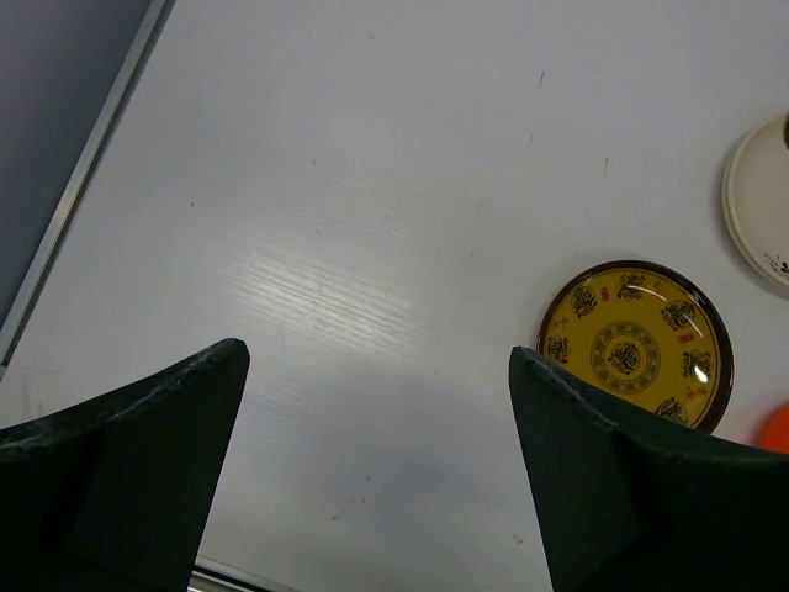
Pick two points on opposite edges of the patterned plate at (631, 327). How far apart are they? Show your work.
Real span ≈ 14.3 cm
Opposite edges: (560, 294), (733, 374)
Apparent span = √((733 - 560)² + (374 - 294)²) = 191 px
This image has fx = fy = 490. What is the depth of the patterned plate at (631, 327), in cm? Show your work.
Distance = focal length · real span / apparent span = 490 · 14.3 / 191 = 36.7 cm
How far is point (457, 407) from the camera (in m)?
0.354
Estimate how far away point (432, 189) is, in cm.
37.2
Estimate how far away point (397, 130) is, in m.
0.376
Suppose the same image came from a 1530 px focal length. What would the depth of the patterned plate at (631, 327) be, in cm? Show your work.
Distance = focal length · real span / apparent span = 1530 · 14.3 / 191 = 114.5 cm
